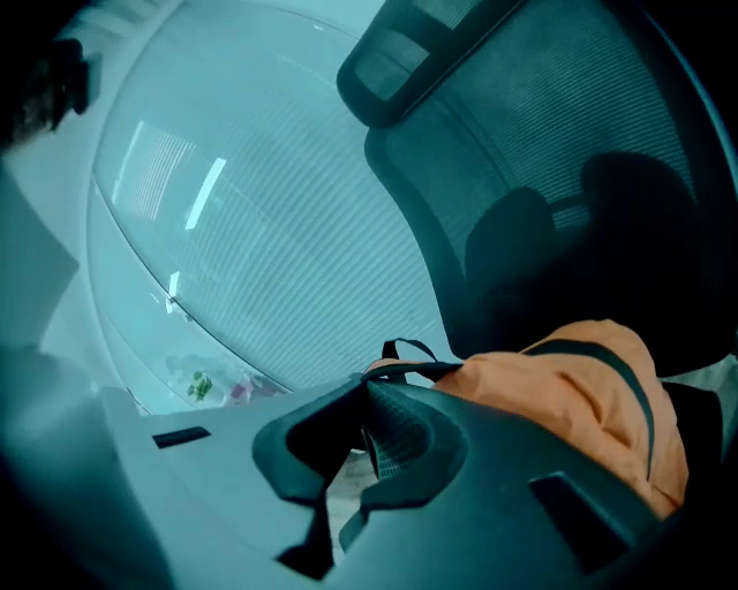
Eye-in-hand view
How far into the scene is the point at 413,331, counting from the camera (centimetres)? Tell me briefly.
Measured from the camera, the point at 413,331 is 57.5cm away.
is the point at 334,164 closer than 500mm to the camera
Yes.
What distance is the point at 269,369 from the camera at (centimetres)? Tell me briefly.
The depth of the point at 269,369 is 64.1cm.
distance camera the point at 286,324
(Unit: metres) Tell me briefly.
The range from the camera to the point at 286,324 is 0.555m.
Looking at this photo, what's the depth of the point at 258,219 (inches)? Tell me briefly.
In this image, the depth of the point at 258,219 is roughly 16.5in.
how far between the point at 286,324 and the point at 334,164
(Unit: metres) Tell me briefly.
The estimated distance from the point at 334,164 to the point at 286,324 is 0.505m.
